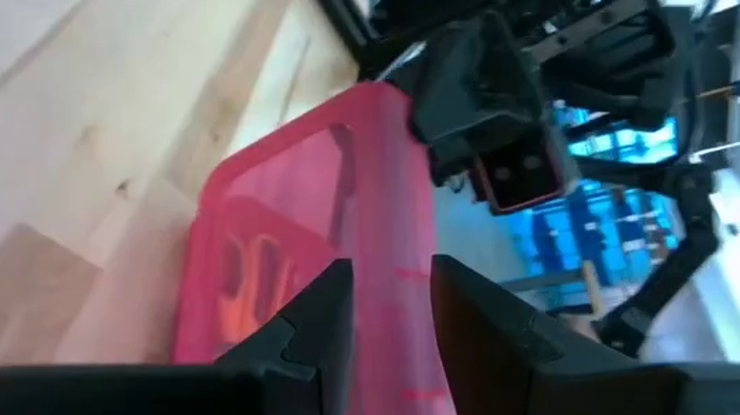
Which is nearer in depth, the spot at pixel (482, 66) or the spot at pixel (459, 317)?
The spot at pixel (459, 317).

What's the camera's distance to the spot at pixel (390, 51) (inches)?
24.0 in.

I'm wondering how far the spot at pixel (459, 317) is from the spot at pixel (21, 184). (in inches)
8.8 in.

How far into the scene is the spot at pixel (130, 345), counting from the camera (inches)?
9.3 in.

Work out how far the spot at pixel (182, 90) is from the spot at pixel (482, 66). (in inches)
8.8 in.

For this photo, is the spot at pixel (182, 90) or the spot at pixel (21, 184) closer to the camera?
The spot at pixel (21, 184).

